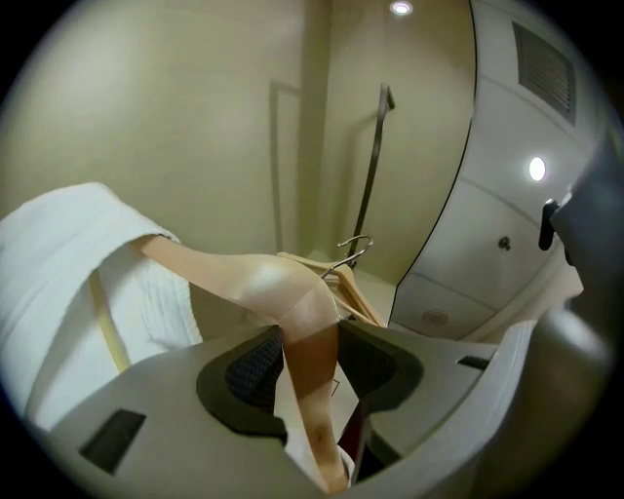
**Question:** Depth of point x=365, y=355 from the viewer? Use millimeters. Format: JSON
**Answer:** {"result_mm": 62}

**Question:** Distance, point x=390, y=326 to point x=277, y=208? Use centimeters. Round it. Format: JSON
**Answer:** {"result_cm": 131}

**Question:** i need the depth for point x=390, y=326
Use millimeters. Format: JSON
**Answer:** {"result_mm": 1098}

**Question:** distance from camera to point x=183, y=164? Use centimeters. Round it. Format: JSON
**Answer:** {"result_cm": 21}

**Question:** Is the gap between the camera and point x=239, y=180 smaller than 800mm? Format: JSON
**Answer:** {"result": true}

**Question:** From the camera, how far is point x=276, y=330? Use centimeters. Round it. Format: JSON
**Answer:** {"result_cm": 8}

